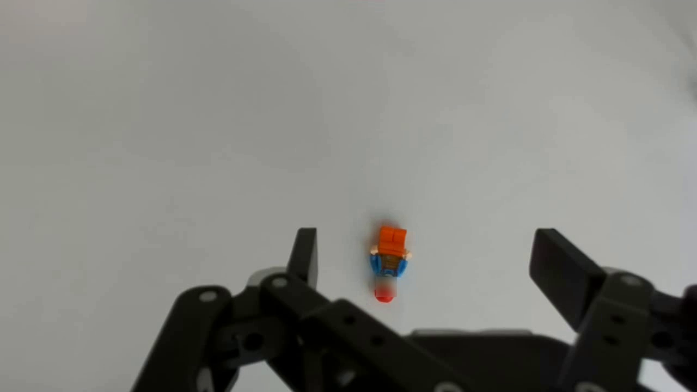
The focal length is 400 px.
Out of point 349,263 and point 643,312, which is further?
point 349,263

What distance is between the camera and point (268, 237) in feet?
0.771

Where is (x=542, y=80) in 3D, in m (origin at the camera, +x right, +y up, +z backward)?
(0.134, 0.082, -0.280)

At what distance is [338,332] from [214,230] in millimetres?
164

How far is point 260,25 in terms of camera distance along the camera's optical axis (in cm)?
25.3

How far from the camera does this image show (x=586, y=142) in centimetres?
27.8

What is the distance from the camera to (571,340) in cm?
25.2

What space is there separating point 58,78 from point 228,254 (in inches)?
5.53

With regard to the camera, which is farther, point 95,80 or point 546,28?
point 546,28

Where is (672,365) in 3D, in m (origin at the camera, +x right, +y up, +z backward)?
(0.092, -0.048, -0.115)

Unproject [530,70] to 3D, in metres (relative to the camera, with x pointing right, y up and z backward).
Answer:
(0.126, 0.089, -0.280)

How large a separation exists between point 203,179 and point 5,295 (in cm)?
11.5

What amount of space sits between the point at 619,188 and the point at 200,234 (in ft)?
0.911

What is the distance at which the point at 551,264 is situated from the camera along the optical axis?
0.145 meters

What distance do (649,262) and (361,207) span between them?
200mm

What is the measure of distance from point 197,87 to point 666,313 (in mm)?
243

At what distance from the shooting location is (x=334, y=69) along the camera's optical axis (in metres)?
0.257

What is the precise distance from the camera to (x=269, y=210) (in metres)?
0.237

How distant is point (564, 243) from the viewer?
141 mm

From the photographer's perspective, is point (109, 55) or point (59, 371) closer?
point (59, 371)

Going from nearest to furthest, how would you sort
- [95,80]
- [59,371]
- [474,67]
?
1. [59,371]
2. [95,80]
3. [474,67]

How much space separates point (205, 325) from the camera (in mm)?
95

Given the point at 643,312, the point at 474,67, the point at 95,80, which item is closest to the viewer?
the point at 643,312
